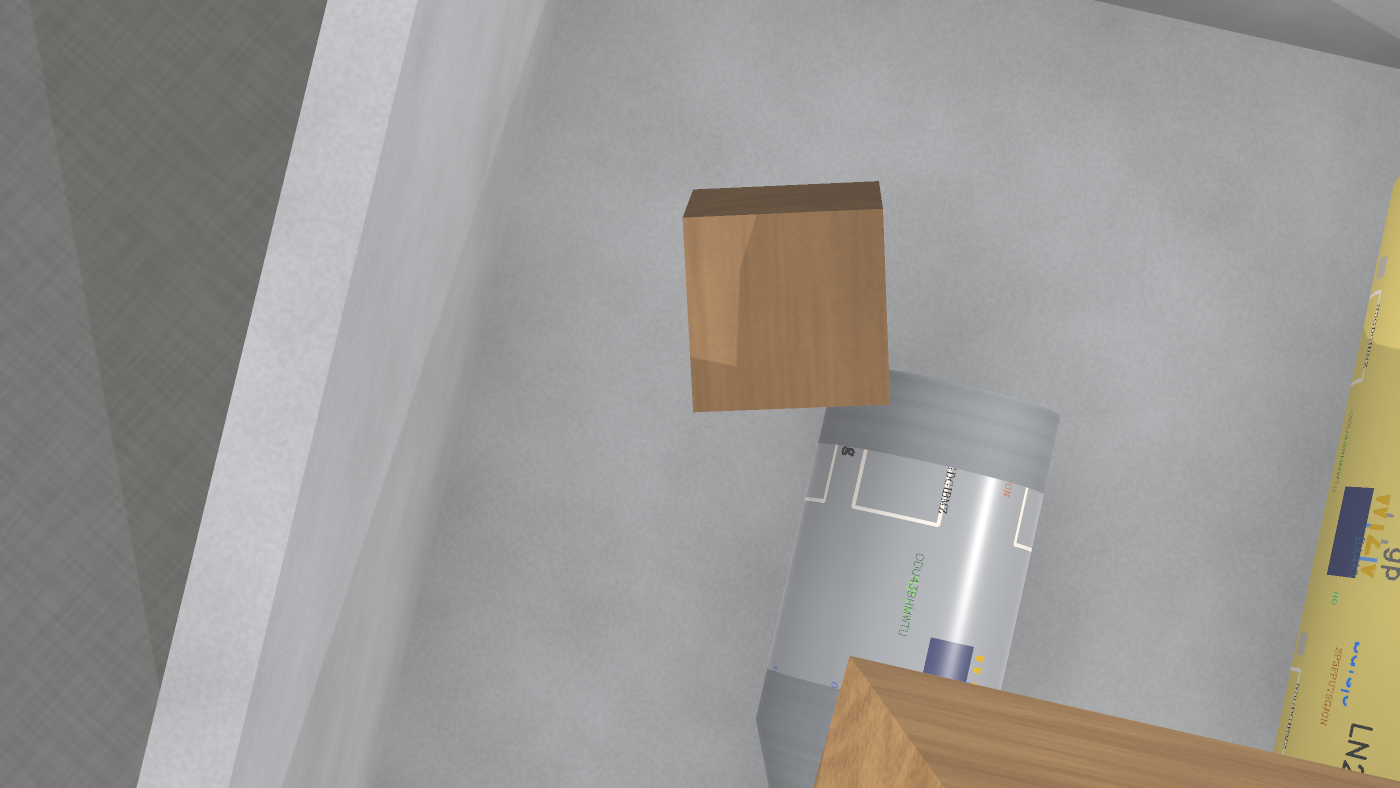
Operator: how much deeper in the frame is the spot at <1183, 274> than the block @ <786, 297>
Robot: 7.1 centimeters.
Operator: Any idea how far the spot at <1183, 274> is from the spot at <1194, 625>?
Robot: 6.9 centimeters.
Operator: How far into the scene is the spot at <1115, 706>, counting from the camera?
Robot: 48.5 centimeters.
